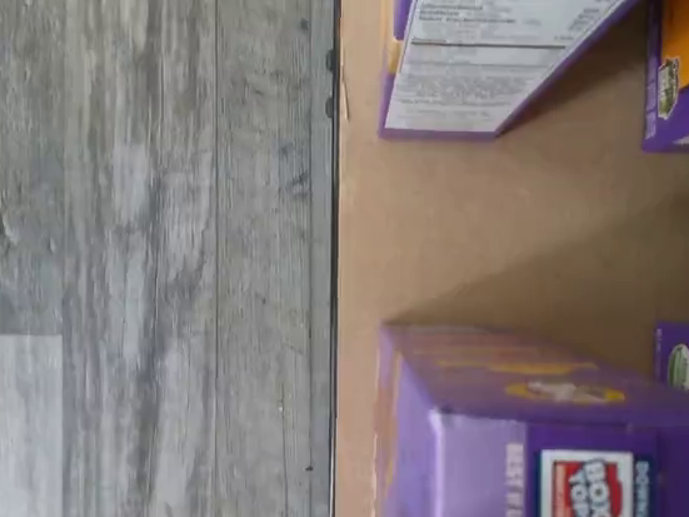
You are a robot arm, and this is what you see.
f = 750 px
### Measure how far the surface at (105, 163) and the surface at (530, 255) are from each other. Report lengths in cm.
~21.2 cm

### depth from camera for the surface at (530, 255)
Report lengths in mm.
~305 mm

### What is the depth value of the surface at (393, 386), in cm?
~19.2 cm

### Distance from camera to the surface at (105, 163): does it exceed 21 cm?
yes

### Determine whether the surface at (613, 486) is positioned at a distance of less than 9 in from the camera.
yes

